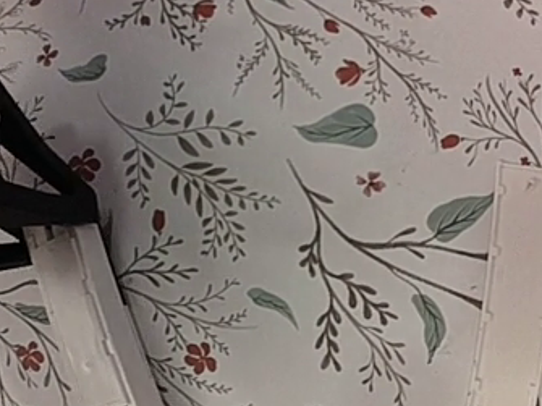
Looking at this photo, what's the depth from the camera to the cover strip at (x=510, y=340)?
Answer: Depth: 7.9 in.
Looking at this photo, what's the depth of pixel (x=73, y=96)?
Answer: Depth: 10.2 in.
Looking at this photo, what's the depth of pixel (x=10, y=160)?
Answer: Depth: 10.1 in.
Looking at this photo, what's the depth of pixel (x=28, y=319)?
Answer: Depth: 9.7 in.
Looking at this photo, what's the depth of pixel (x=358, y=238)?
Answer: Depth: 8.7 in.
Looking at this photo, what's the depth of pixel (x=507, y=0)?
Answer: Depth: 8.8 in.
